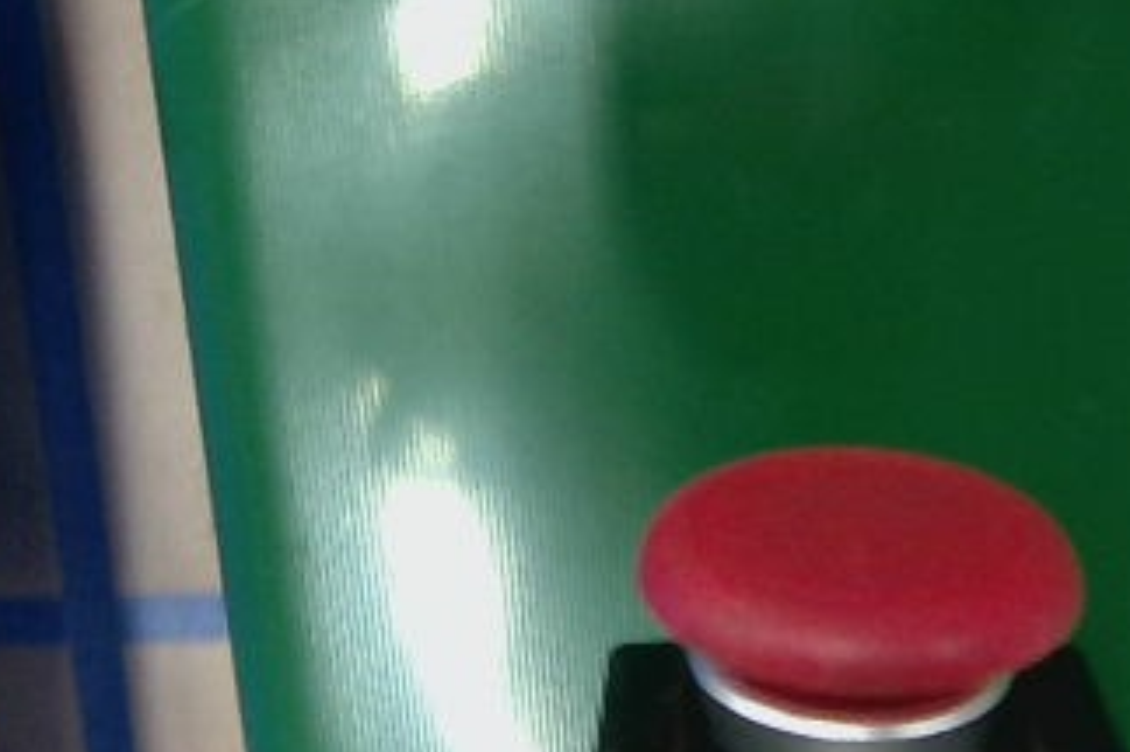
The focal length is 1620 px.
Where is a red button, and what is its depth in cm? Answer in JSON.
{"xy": [862, 582], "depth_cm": 14.2}
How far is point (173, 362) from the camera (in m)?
0.296
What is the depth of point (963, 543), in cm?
14.9
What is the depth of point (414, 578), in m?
0.226
